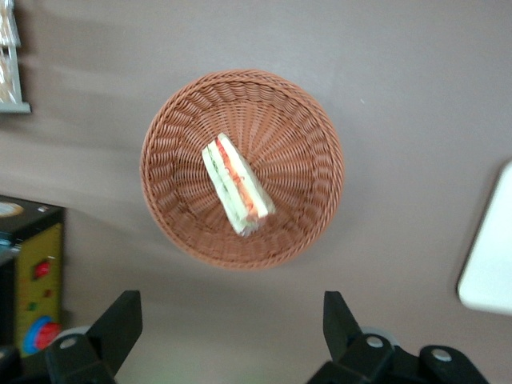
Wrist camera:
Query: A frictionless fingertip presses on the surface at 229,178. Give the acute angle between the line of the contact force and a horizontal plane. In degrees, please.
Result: 42
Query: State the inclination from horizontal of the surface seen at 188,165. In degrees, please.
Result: 5
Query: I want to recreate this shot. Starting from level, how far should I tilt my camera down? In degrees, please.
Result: 76
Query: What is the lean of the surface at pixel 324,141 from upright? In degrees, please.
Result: 25
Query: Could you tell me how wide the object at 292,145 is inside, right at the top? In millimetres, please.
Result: 273
